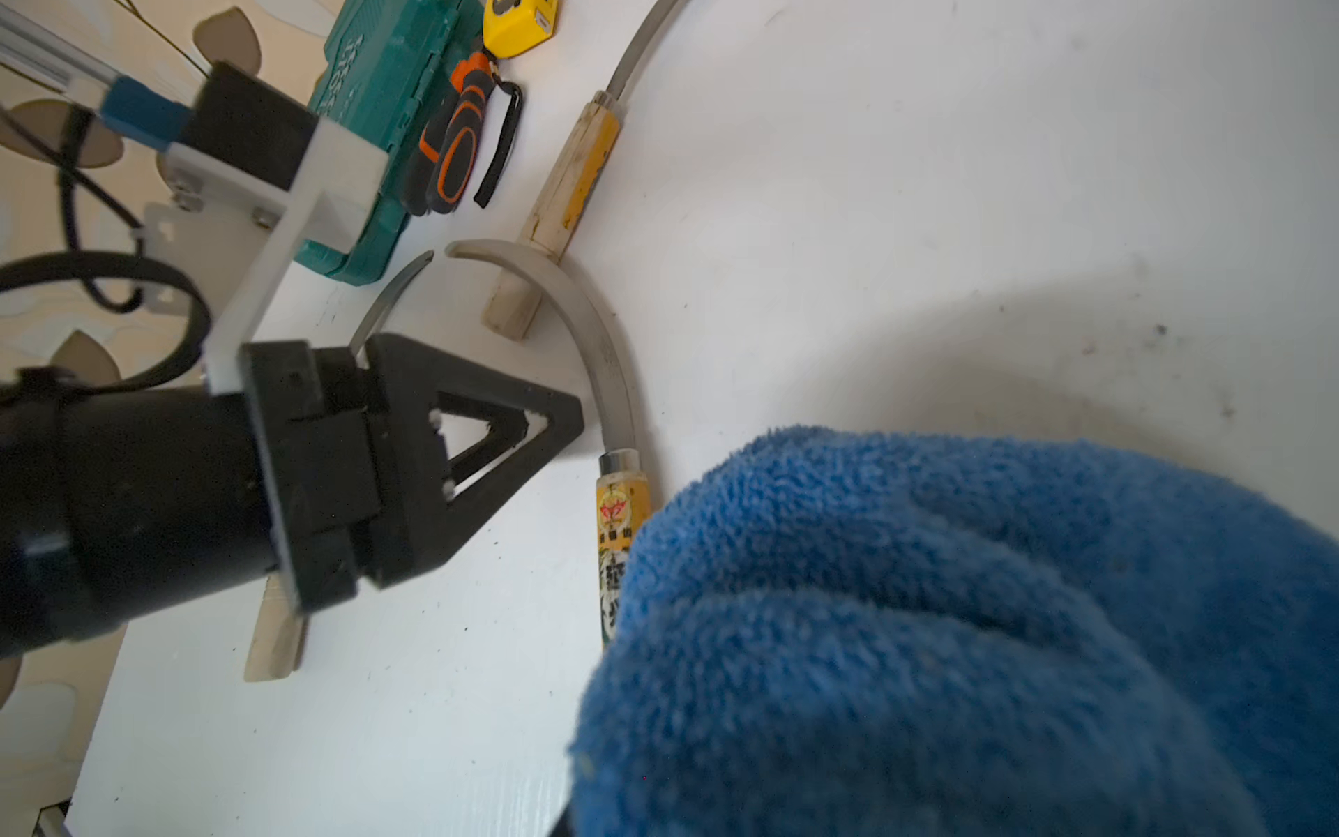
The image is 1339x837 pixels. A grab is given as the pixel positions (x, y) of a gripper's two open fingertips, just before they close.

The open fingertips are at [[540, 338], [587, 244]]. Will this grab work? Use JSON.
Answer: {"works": true}

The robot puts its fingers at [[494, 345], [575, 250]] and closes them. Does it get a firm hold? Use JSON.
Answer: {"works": true}

